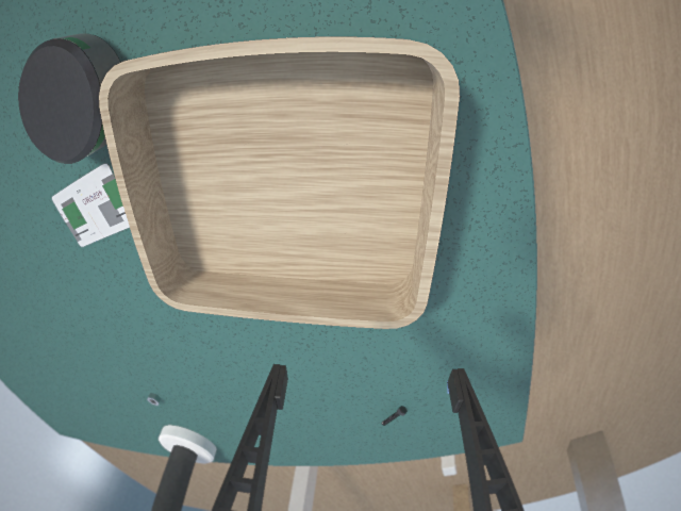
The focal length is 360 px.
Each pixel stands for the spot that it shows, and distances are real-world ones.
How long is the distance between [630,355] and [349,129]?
2218mm

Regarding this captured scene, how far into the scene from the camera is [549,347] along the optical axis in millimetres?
1535

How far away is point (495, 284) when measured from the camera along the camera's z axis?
9.87 inches

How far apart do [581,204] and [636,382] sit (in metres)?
1.57

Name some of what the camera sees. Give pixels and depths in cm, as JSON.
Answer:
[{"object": "card", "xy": [93, 207], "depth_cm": 24.4}, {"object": "tray", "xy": [286, 175], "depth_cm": 21.5}, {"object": "can", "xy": [65, 96], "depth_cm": 15.9}, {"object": "bolt", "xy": [395, 415], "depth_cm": 35.1}, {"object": "nut", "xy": [153, 398], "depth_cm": 39.5}]

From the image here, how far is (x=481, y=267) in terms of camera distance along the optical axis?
0.798ft

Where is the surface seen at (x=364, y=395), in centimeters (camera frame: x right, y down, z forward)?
(2.4, 14.0, 34.4)

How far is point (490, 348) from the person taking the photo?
29.0 cm

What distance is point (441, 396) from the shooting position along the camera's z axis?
0.34 m

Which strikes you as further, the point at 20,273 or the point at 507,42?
the point at 20,273

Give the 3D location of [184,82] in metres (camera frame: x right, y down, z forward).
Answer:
(-0.093, -0.103, 0.185)

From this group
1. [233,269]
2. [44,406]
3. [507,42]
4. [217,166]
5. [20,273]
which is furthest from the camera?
[44,406]

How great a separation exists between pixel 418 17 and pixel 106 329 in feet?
1.32

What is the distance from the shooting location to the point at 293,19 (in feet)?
0.54

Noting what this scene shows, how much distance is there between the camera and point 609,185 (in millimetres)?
1047

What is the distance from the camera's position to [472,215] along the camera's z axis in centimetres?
22.1

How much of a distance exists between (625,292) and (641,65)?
1006 millimetres

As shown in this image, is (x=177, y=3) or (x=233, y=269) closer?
(x=177, y=3)
